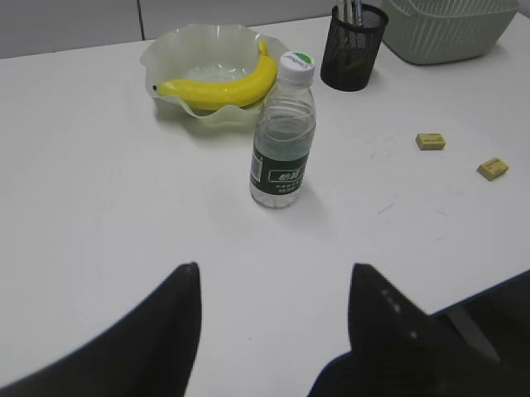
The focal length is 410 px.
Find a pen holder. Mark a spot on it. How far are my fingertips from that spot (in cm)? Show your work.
Where the fingertips would meet: pixel (274, 303), depth ≈ 12.0 cm
Pen holder: pixel (352, 45), depth ≈ 56.9 cm
Ahead = object depth - fingertip depth = 56.9 - 12.0 = 44.9 cm
Right of the fingertips ≈ 11.9 cm
Down from the fingertips ≈ -22.7 cm
Distance = sqrt(ahead^2 + right^2 + down^2) = sqrt(44.9^2 + 11.9^2 + (-22.7)^2) = 51.7 cm
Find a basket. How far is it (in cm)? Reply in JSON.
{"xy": [429, 32], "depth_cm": 63.6}
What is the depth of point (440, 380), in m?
0.065
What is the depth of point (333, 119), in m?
0.569
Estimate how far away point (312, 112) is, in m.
0.374
